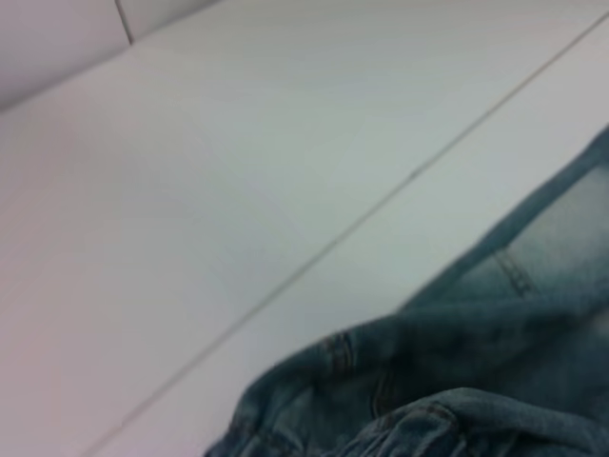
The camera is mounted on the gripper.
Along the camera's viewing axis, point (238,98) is 0.69 meters out.
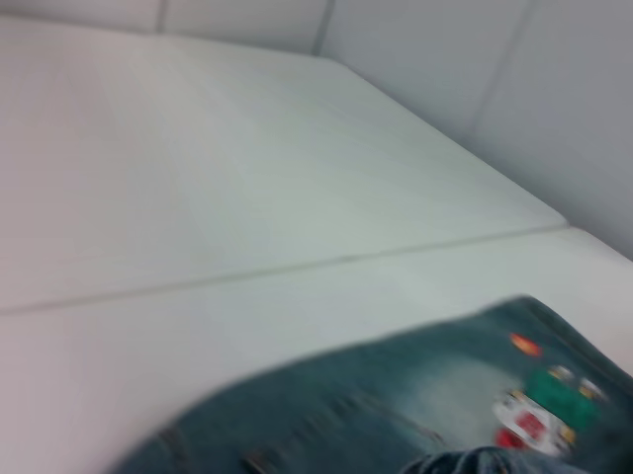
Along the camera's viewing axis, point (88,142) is 0.60 meters out.
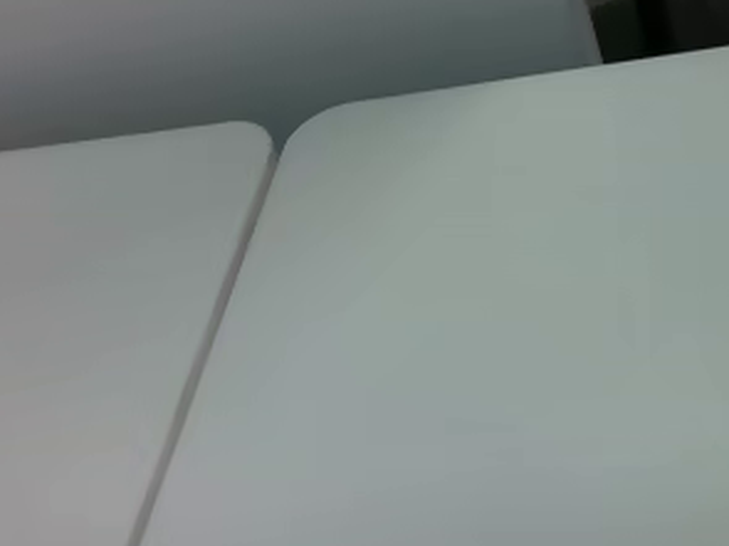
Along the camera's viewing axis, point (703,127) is 0.62 meters out.
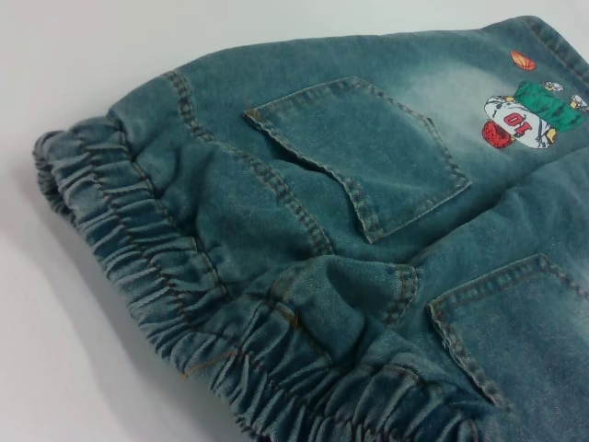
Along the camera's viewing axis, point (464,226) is 0.31 meters out.
